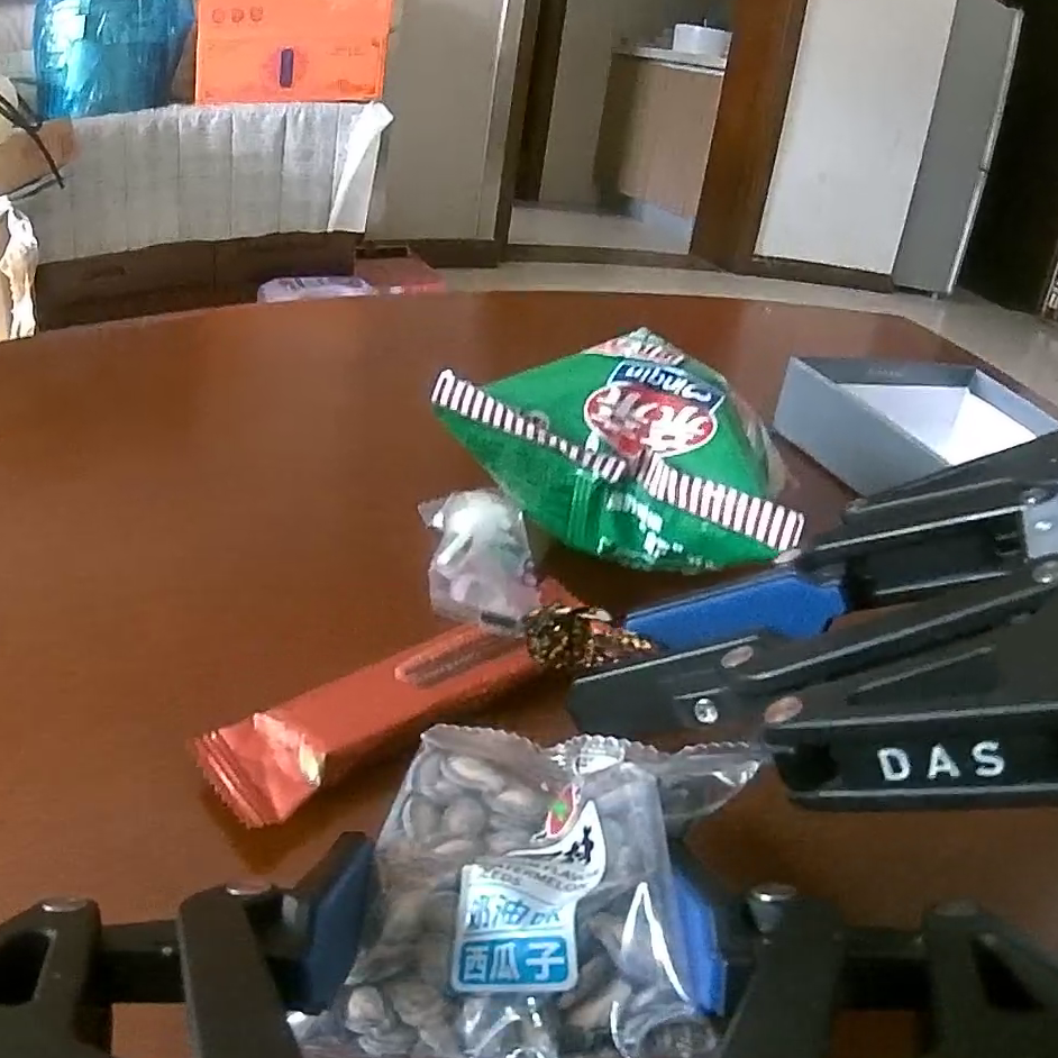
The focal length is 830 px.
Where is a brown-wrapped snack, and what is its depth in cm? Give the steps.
Location: (263, 764)
Opposite edges: (215, 789), (551, 647)
Apparent size = √((551 - 215)² + (789 - 647)²) = 365 px
True size ≈ 8.9 cm
Distance = focal length · true size / apparent size = 830 · 8.9 / 365 = 20.2 cm
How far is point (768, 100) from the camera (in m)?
2.354
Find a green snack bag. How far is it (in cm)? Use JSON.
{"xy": [625, 444], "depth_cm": 24.2}
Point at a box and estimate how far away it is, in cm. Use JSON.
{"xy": [294, 18], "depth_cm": 131.6}
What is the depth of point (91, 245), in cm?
147.1
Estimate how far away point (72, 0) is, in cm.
114.1
